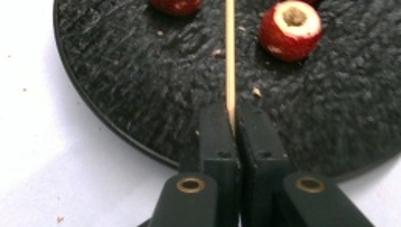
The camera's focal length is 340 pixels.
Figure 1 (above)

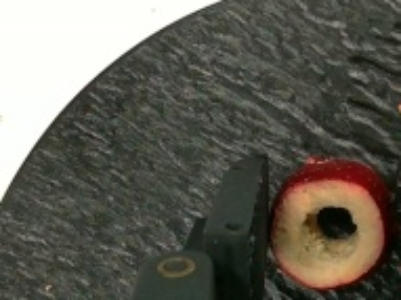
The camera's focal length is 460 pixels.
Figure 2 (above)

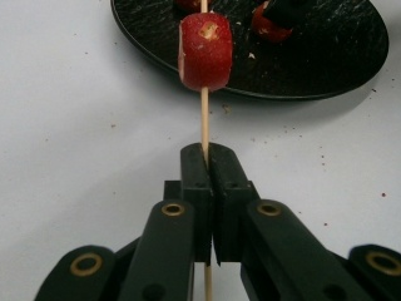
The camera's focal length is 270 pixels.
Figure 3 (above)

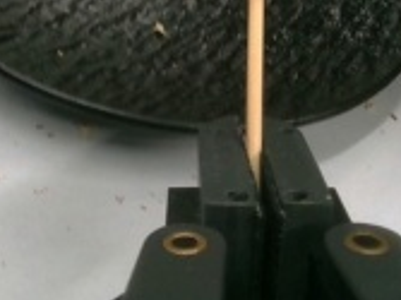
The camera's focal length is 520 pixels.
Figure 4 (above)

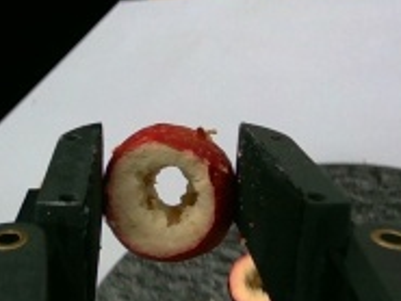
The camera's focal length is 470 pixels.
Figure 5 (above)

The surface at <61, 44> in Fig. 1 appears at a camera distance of sixteen centimetres.
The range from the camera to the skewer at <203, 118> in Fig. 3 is eleven centimetres.
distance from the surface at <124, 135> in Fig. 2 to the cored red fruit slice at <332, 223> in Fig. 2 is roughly seven centimetres
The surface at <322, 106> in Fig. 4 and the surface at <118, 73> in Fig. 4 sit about seven centimetres from each other.
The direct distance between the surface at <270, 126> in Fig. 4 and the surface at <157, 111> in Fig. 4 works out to six centimetres.
